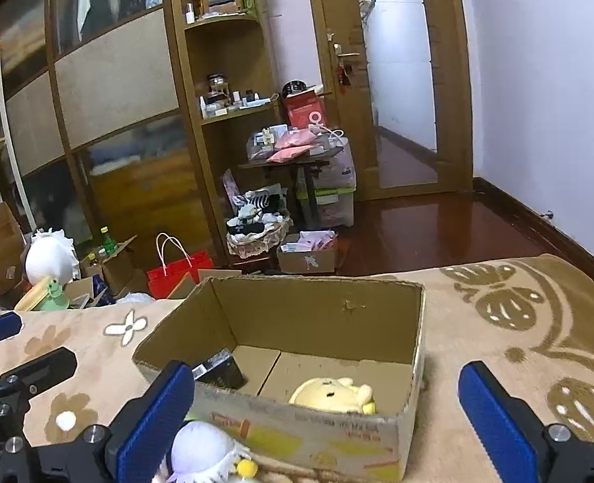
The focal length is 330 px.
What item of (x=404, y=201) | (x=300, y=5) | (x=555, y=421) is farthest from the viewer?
(x=404, y=201)

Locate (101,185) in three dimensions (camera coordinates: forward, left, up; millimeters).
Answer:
(1462, 1009, 304)

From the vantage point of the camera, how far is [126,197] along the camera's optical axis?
4.914 feet

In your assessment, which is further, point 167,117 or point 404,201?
point 404,201

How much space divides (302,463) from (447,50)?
2.118 meters

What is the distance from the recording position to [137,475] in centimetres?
5.9

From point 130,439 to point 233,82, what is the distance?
160.9cm

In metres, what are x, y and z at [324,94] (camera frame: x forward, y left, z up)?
(1.727, -0.143, 0.837)

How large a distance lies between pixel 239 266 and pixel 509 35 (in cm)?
178.0

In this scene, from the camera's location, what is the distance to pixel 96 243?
152.7 cm

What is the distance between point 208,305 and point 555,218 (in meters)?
1.543

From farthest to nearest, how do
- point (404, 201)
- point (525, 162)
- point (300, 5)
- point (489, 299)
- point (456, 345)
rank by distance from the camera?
1. point (404, 201)
2. point (300, 5)
3. point (525, 162)
4. point (489, 299)
5. point (456, 345)

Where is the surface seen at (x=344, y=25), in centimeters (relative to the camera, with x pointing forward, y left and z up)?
(158.8, -24.0, 125.5)

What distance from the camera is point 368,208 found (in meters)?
1.965

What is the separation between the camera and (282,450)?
23.7cm

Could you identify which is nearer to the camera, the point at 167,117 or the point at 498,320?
the point at 498,320

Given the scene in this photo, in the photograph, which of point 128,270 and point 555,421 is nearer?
point 555,421

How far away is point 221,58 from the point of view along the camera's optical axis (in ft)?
4.496

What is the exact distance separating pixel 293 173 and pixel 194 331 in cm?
136.3

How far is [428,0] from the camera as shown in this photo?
1.464 metres

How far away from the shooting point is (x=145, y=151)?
1.423 meters

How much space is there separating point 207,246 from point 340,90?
3.717 feet

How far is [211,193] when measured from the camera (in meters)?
1.399
